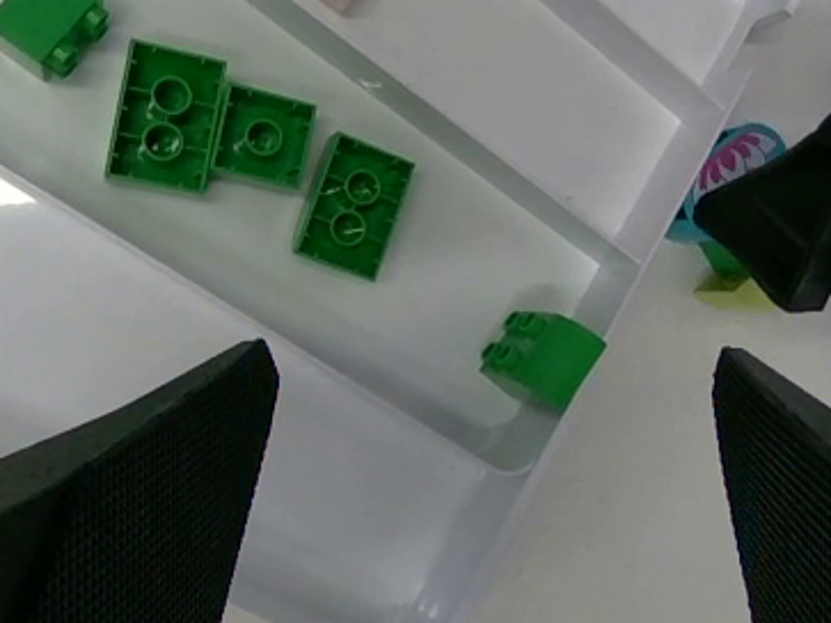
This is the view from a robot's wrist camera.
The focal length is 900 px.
Q1. With the origin at the small green lego at (49, 19) and x increasing to the left in the image, is the small green brick at (266, 131)'s x coordinate negative or positive?
A1. negative

Q2. Which direction, left or right in the image, do you nudge the small green lego at (49, 19) to move it farther from the small green brick at (266, 131)?
A2. left

